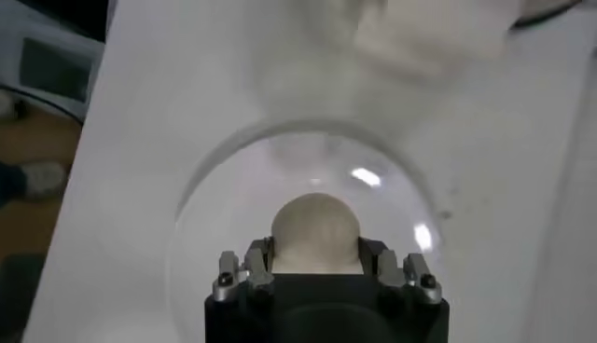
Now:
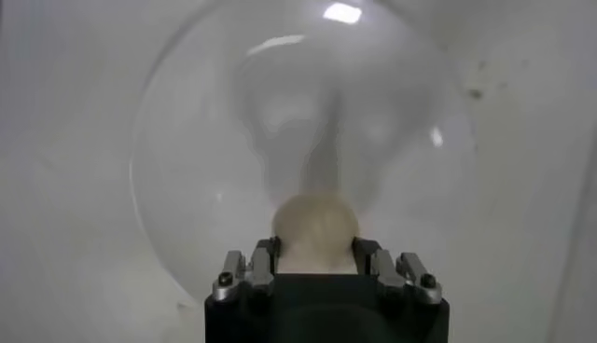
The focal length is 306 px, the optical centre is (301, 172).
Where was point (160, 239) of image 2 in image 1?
[183, 318]
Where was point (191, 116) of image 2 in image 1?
[221, 226]
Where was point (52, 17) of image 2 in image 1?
[130, 145]
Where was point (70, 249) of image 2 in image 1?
[108, 320]
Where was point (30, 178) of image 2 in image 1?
[89, 261]
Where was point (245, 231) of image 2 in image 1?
hidden
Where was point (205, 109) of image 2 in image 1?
[232, 221]
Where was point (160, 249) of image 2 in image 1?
[182, 326]
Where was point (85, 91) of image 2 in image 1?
[143, 199]
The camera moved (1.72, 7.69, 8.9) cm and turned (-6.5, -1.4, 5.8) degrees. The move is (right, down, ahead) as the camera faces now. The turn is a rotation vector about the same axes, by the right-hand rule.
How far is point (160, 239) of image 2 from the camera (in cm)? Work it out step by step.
In image 1: (183, 318)
Lens distortion: small
With the camera's turn undone = (183, 318) rotated by (6.5, 1.4, -5.8) degrees = (210, 286)
Shift in x = 210 - 160 = 50 px
Pixels from centre = 210 - 301 = -91 px
Depth = (focal length * move right - pixels from centre * move ahead) / shift = (306 * 1.72 - (-91) * 8.9) / 50 = (526.32 - (-809.9)) / 50 = 1336.22 / 50 = 26.7 cm
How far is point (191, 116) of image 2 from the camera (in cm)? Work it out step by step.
In image 1: (221, 226)
Lens distortion: small
With the camera's turn undone = (221, 226) rotated by (6.5, 1.4, -5.8) degrees = (234, 198)
Shift in y = 198 - 116 = 82 px
Pixels from centre = 198 - 172 = 26 px
Depth = (focal length * move down - pixels from centre * move ahead) / shift = (306 * 7.69 - 26 * 8.9) / 82 = (2353.14 - 231.4) / 82 = 2121.74 / 82 = 25.9 cm
